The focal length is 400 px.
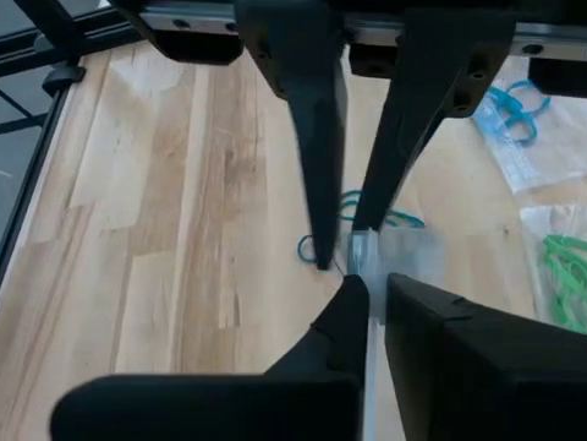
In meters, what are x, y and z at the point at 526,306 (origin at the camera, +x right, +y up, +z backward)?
(0.162, -0.060, -0.261)

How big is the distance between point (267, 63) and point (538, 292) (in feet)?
0.807

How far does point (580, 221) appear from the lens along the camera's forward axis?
0.279 metres

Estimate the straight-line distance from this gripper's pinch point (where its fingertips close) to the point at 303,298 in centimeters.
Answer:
20.8

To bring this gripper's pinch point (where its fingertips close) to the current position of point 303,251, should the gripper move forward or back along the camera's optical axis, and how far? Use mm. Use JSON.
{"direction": "forward", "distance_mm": 223}

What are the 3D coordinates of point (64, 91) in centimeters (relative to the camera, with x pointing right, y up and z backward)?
(-30.3, 17.1, -55.1)

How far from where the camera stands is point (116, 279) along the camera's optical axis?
37.0 cm

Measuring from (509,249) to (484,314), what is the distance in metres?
0.253

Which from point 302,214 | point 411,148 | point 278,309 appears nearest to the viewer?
point 411,148

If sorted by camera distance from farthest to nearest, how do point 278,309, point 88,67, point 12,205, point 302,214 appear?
point 88,67
point 12,205
point 302,214
point 278,309

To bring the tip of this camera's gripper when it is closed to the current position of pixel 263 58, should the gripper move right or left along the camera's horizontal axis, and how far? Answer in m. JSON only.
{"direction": "left", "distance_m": 0.030}

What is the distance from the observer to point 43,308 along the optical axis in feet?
1.232

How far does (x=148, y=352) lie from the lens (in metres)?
0.324

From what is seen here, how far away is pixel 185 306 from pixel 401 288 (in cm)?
27.7

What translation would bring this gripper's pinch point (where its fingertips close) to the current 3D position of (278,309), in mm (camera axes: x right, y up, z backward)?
(-32, -50, -204)

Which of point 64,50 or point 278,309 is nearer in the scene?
point 278,309

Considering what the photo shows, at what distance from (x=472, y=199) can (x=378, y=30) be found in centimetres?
22.9

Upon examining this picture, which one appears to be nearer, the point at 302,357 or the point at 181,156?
the point at 302,357

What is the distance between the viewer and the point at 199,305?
1.094 feet

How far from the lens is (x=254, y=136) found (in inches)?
16.31

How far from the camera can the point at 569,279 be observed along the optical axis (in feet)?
0.856

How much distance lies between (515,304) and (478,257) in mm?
42

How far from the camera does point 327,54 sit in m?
0.111

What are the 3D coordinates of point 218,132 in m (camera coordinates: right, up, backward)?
(-0.079, 0.093, -0.431)

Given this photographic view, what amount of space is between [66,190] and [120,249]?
0.119 metres

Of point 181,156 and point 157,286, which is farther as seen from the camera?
point 181,156

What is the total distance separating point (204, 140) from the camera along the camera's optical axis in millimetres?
431
